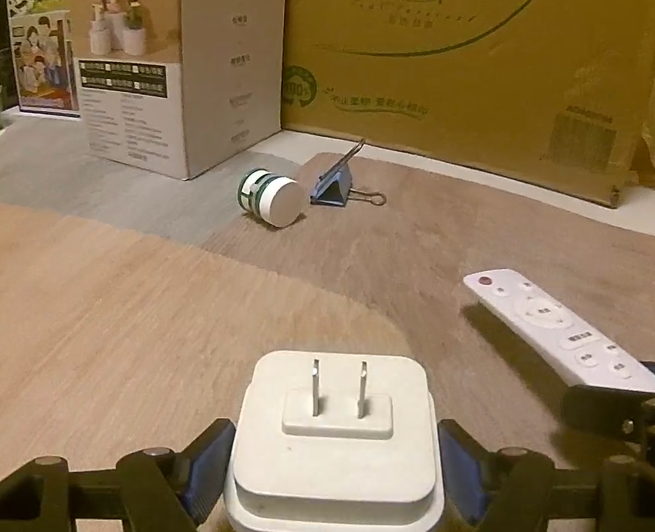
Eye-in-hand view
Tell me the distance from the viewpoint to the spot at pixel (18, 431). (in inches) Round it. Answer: 7
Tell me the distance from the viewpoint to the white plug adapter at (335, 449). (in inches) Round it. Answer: 5
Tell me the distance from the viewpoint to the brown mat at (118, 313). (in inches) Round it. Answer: 9
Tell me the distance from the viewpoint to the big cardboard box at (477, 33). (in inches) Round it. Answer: 14
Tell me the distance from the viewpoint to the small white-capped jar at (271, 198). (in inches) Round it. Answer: 12
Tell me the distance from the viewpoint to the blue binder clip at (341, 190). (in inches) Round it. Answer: 13
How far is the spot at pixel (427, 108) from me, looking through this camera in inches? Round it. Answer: 16
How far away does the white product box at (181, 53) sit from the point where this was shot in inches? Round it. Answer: 12
